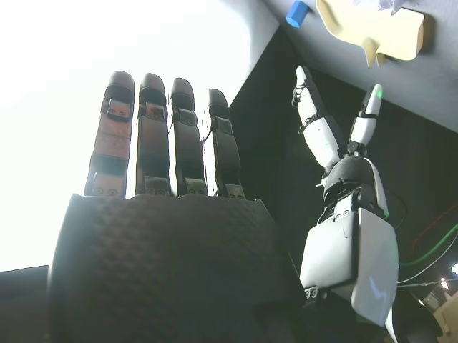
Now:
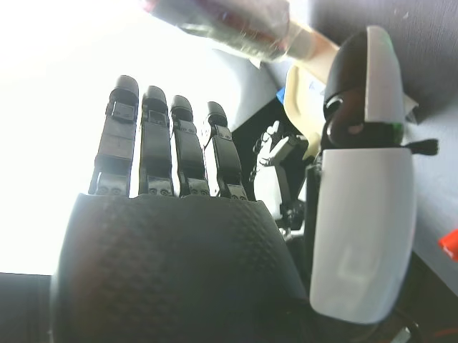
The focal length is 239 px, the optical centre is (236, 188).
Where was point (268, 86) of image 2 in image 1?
[269, 18]
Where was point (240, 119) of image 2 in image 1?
[255, 58]
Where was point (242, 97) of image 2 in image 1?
[251, 36]
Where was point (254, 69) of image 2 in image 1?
[255, 5]
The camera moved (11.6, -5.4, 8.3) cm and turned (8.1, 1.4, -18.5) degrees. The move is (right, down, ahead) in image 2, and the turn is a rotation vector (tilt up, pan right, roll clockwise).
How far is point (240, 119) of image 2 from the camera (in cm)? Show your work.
Match in image 1: (255, 58)
Lens distortion: small
With the camera's turn undone = (255, 58) rotated by (-8.1, -1.4, 18.5) degrees = (281, 109)
Disparity in x = 281 − 240 = 41 px
Pixels from centre = 281 − 236 = 45 px
Depth = (focal length × move right − pixels from centre × move ahead) / disparity = (239 × 11.6 − 45 × 8.3) / 41 = (2772.4 − 373.5) / 41 = 2398.9 / 41 = 58.5 cm
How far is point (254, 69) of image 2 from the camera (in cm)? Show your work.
Match in image 1: (255, 5)
Lens distortion: too large to triangulate
Depth by eye ≈ 54.0 cm
